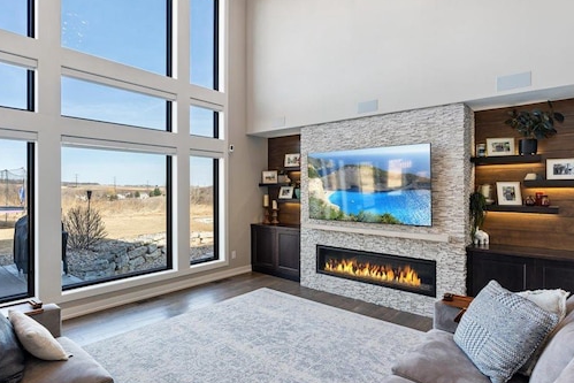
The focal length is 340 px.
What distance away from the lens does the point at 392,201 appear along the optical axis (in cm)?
446

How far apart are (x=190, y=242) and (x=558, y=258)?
4.57m

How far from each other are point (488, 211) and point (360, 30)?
2.87 metres

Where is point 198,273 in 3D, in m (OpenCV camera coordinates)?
(-1.41, 1.29, 5.40)

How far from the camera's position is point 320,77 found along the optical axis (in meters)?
5.14

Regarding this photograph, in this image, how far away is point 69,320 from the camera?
3.87 m

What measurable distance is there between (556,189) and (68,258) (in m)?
5.72

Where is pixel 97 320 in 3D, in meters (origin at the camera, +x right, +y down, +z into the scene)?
(-2.18, 1.47, 3.87)

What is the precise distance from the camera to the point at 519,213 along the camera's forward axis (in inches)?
164

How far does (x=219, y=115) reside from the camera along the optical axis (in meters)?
5.82

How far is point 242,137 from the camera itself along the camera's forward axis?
6.10 m

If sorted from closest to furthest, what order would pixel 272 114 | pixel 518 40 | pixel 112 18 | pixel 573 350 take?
pixel 573 350 → pixel 518 40 → pixel 112 18 → pixel 272 114

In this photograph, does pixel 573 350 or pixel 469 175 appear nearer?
pixel 573 350

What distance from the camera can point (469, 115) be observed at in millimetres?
4178

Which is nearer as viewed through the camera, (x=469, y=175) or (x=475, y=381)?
(x=475, y=381)

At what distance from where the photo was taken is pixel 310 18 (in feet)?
17.2

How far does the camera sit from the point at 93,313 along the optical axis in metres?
4.09

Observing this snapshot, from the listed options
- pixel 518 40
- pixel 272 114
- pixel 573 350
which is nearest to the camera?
pixel 573 350

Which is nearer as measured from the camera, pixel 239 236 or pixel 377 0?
pixel 377 0

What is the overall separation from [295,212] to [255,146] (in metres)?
1.42

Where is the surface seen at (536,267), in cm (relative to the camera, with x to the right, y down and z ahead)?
(252, 76, 362)

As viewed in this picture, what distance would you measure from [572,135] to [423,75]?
1664mm

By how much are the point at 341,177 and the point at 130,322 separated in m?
3.23
